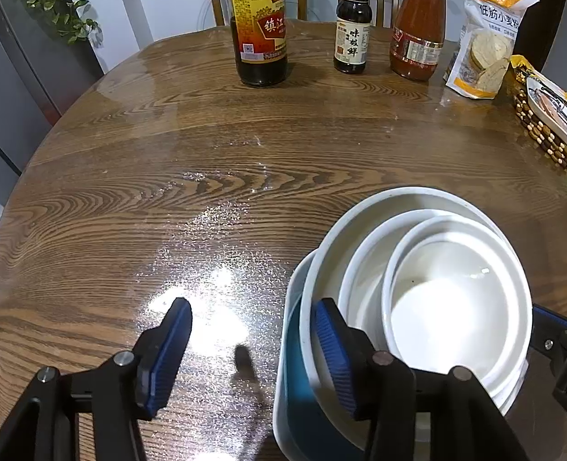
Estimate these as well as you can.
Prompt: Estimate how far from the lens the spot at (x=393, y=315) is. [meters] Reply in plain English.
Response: The spot at (x=393, y=315) sits 0.139 meters from the camera.

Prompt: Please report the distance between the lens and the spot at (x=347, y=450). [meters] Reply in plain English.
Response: Looking through the camera, the spot at (x=347, y=450) is about 0.092 meters away.

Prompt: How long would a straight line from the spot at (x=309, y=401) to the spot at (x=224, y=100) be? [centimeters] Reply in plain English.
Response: The Euclidean distance from the spot at (x=309, y=401) to the spot at (x=224, y=100) measures 30.4 centimeters.

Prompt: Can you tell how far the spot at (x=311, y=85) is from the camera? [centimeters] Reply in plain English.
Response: The distance between the lens and the spot at (x=311, y=85) is 30.7 centimeters.

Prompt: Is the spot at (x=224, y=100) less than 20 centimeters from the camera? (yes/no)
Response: no

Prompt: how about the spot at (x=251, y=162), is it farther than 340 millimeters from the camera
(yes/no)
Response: no

